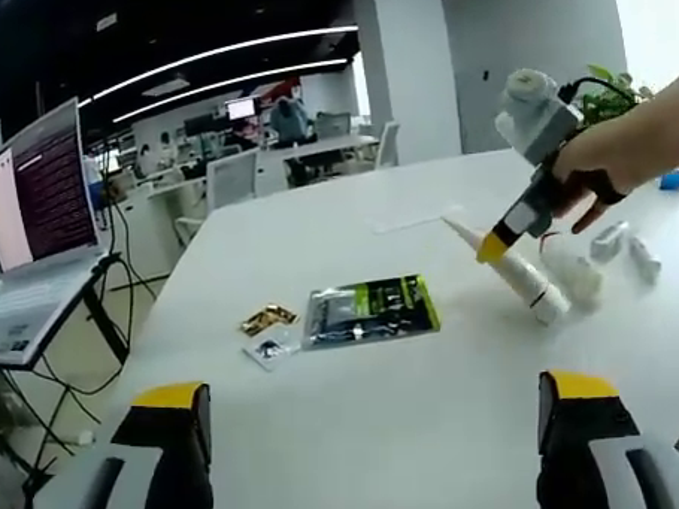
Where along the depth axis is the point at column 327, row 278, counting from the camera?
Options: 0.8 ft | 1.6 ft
1.6 ft
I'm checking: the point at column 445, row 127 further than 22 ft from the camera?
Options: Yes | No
No
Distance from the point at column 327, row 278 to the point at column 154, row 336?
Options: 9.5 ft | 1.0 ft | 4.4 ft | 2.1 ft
1.0 ft
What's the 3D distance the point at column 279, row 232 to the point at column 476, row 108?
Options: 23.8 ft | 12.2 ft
12.2 ft
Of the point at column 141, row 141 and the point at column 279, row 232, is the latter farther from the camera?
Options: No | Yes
No
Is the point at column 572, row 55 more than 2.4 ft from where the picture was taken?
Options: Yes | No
Yes
